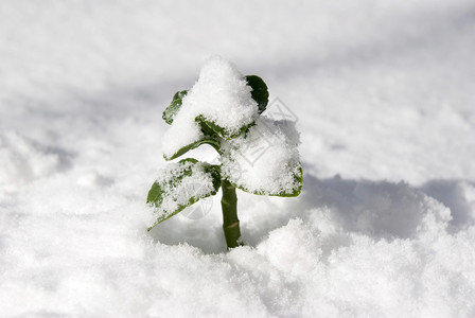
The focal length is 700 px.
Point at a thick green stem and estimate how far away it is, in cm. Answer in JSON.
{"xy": [230, 214], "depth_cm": 42.9}
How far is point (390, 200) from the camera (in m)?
0.506
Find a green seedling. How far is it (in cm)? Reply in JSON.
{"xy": [209, 175], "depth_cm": 41.0}
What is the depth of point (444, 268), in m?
0.429
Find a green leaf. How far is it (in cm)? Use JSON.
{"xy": [182, 187], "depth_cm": 40.5}
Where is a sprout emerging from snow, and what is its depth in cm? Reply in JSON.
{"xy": [234, 144], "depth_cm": 40.9}
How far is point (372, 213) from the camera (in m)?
0.496
